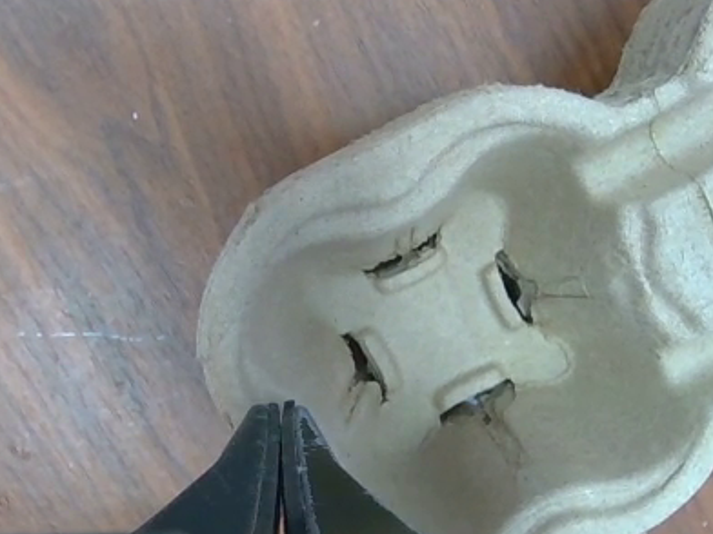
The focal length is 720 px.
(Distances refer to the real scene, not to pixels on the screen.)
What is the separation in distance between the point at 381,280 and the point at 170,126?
79mm

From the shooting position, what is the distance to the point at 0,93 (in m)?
0.203

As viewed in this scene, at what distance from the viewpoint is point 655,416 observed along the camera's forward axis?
169 mm

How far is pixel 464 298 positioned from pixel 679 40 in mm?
75

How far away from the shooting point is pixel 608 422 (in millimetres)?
176

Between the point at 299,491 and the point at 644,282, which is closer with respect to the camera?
the point at 299,491

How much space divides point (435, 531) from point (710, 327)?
74 millimetres

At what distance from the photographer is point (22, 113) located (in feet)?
0.669

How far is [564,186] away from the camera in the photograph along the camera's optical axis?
0.162 m

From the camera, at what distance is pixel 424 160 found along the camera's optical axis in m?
0.144

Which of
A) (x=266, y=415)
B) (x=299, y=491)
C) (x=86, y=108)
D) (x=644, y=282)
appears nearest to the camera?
(x=299, y=491)

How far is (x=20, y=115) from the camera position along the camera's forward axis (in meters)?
0.204

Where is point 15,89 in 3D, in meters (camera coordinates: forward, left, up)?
(0.203, 0.099, 0.051)

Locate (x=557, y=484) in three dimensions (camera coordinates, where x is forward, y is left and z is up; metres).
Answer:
(0.164, -0.046, -0.050)

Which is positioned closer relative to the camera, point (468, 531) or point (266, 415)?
point (266, 415)

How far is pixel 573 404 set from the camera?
0.185 m

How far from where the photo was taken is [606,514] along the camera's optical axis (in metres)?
0.159

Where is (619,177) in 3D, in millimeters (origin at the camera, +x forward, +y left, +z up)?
(156, -54, 18)

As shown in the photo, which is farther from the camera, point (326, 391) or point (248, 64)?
point (248, 64)

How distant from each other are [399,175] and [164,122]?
9.5 cm

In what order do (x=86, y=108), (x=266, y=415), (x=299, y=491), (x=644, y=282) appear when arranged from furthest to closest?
1. (x=86, y=108)
2. (x=644, y=282)
3. (x=266, y=415)
4. (x=299, y=491)

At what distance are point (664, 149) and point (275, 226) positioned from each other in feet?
0.268

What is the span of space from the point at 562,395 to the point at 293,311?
76mm
